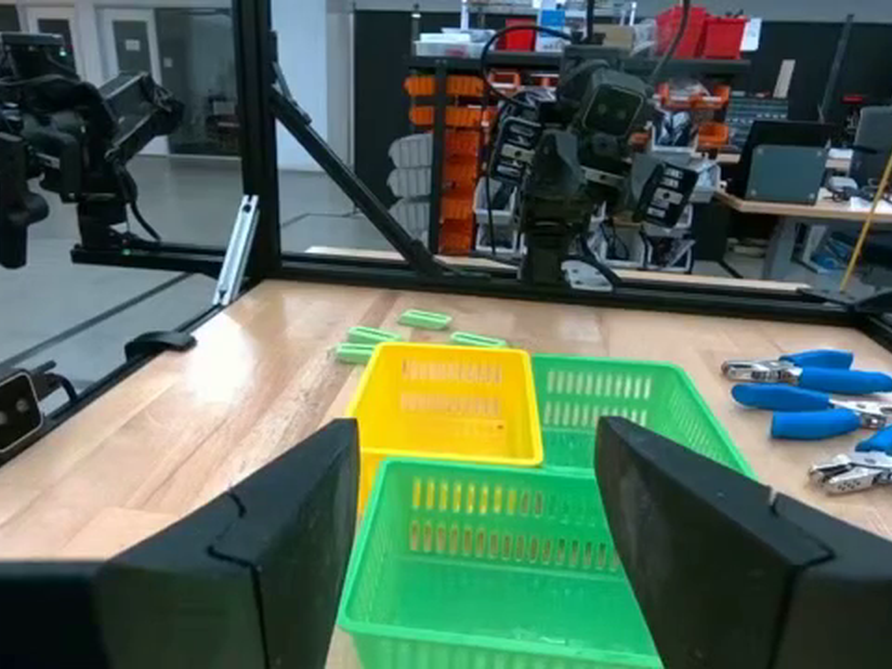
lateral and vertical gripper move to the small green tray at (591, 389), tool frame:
Right: 12.1 centimeters, down: 13.5 centimeters.
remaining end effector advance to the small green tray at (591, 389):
31.0 centimeters.
